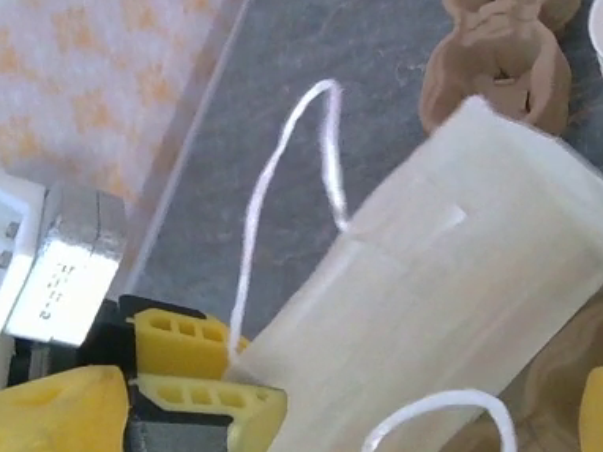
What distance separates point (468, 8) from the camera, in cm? Roughly 50.2 centimeters from the viewpoint.
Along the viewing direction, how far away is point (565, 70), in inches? Roughly 17.1 inches from the viewpoint.
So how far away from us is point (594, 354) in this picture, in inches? Approximately 14.5 inches.
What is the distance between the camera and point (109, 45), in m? Point (109, 45) sits about 0.763 meters away.
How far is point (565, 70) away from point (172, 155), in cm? 54.1 centimeters or so.
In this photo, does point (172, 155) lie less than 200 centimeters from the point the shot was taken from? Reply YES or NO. YES
